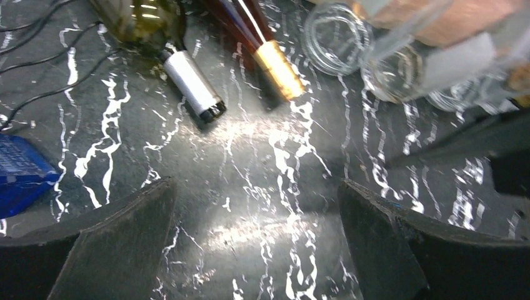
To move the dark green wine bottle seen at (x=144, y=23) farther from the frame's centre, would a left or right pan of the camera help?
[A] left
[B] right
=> [B] right
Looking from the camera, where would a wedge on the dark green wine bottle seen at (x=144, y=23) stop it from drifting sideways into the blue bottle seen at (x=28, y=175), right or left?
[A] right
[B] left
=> [B] left
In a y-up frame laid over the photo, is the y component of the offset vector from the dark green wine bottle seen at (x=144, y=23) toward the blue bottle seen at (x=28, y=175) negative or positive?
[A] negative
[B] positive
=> [A] negative
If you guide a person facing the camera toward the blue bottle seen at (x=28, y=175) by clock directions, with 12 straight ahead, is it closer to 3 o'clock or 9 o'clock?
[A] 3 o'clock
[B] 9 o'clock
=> [A] 3 o'clock
